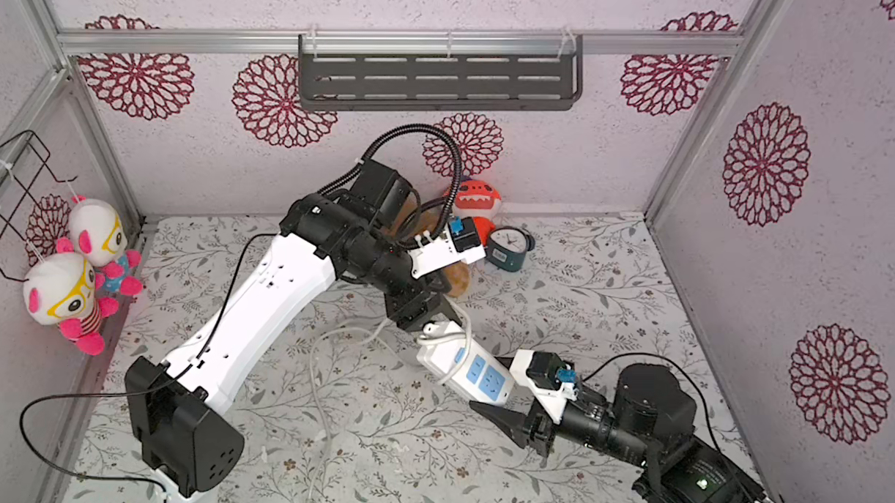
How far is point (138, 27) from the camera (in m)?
0.936
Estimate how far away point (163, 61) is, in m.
0.990
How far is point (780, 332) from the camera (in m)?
0.908
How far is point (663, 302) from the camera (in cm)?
108.8
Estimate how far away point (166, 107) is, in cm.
106.3
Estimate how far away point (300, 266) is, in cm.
52.9
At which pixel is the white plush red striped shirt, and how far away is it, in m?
(59, 289), 0.862 m
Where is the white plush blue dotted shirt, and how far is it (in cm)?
(98, 232), 94.9 cm
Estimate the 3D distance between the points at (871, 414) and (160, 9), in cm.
122.6
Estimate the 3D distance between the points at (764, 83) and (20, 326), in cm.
131.0
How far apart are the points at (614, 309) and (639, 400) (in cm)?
60.3
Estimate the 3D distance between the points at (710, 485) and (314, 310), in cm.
72.1
